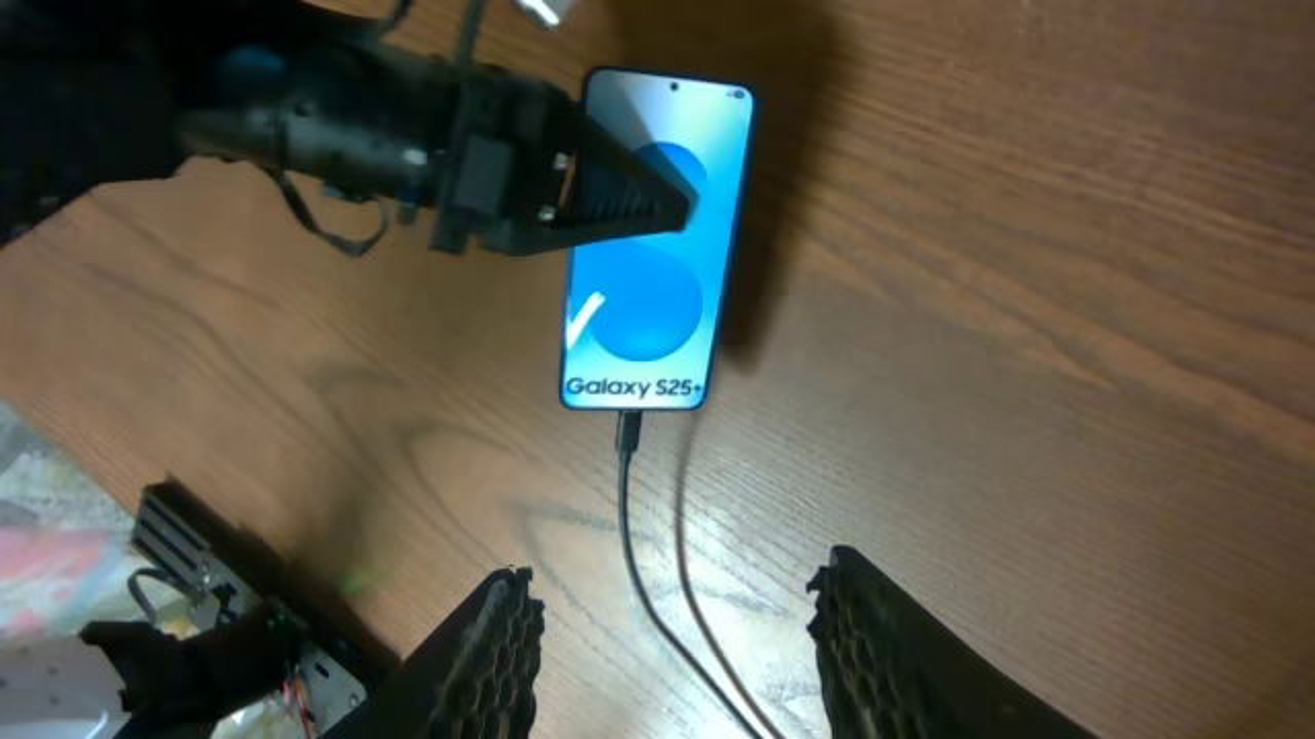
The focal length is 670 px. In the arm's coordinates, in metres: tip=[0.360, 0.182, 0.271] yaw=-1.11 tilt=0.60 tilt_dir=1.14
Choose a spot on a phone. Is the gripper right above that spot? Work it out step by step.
Phone: at (646, 280)
Going straight down, the gripper lands at: (863, 445)
Error right in the picture ~ -0.090 m
Error up in the picture ~ 0.080 m
Picture right, in the arm's axes = (cos(yaw), sin(yaw)) = (cos(-1.11), sin(-1.11)) = (0.445, -0.896)
Picture up, in the arm's axes = (-sin(yaw), cos(yaw)) = (0.896, 0.445)
Move = error right * picture right + error up * picture up = -0.090 * (0.445, -0.896) + 0.080 * (0.896, 0.445) = (0.032, 0.116) m
Goal = tip + move = (0.360, 0.182) + (0.032, 0.116) = (0.392, 0.298) m
Length of the move = sqrt(0.032**2 + 0.116**2) = 0.120 m
Lined up (within 0.02 m)? 0.120 >= 0.02, so no
